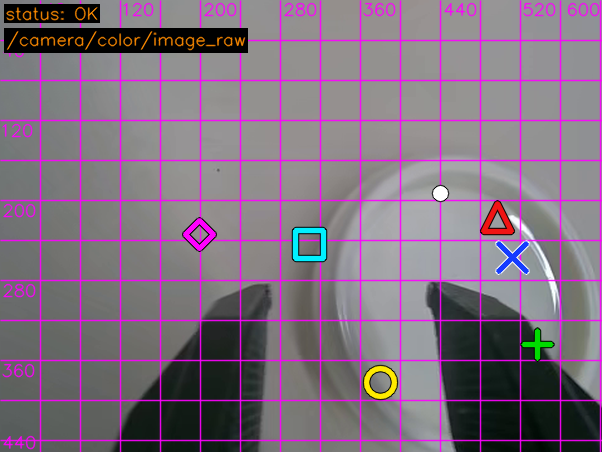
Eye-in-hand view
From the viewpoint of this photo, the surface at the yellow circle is 126mm away.
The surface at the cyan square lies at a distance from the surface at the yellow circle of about 41mm.
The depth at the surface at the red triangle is 151mm.
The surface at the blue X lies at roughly 149mm from the camera.
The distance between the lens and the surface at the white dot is 149mm.
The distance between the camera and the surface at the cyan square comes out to 138mm.
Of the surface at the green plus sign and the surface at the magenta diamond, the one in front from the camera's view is the surface at the green plus sign.
